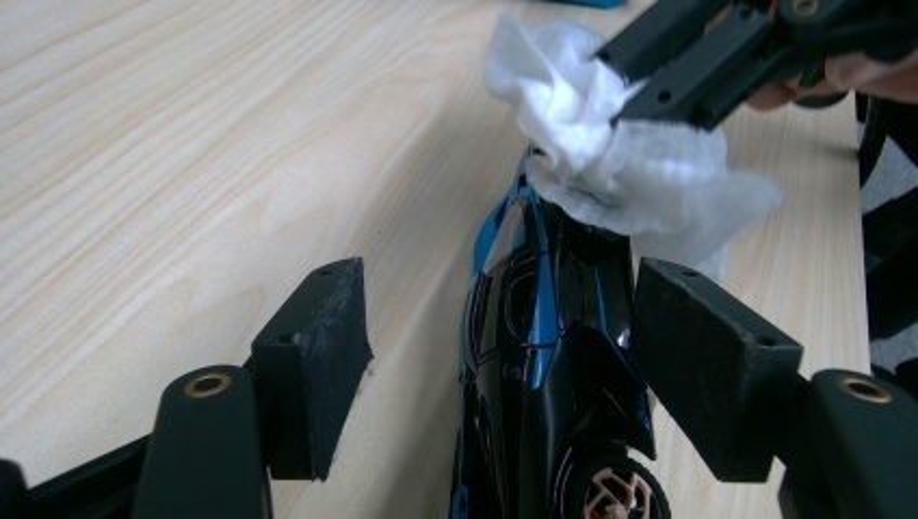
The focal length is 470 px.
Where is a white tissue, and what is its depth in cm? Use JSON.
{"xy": [639, 178], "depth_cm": 10.1}
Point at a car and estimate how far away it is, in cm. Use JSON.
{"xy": [555, 422], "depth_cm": 8.9}
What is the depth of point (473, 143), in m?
0.217
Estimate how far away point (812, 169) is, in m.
0.269
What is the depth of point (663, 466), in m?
0.163
